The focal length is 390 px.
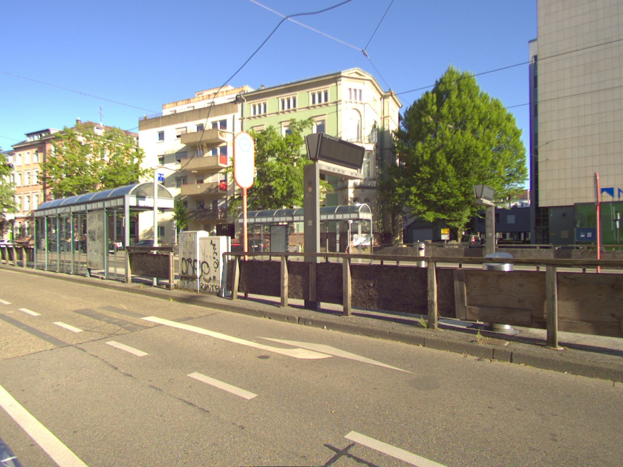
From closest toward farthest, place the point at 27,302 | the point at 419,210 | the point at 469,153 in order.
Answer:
the point at 27,302
the point at 469,153
the point at 419,210

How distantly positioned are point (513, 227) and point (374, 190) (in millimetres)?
41618

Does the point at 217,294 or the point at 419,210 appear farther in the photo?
the point at 419,210

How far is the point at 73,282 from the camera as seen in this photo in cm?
1227

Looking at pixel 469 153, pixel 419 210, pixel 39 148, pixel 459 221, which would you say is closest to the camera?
pixel 469 153

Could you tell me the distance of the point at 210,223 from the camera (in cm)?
4177

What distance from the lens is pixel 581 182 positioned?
33.4 meters

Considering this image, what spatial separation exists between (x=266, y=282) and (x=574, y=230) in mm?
34811

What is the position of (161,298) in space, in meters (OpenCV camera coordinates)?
(-3.54, 1.49, 8.96)

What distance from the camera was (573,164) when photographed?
111ft

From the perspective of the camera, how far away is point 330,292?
22.4 feet

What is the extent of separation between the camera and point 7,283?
41.8 feet

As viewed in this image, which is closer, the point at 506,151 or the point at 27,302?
the point at 27,302

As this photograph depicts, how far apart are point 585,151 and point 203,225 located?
3585 cm

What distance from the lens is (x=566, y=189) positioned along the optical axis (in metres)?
34.0

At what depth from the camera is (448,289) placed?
221 inches

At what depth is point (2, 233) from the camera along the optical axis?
196 ft

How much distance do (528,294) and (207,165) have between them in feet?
127

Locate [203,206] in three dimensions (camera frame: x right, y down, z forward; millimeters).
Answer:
(-12656, -3108, 44616)

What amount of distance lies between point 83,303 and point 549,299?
29.2 feet

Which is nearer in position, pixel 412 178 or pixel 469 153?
pixel 469 153

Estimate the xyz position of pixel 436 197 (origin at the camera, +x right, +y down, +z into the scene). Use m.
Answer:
(9.95, -2.78, 31.80)

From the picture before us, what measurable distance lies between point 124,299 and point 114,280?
141 inches
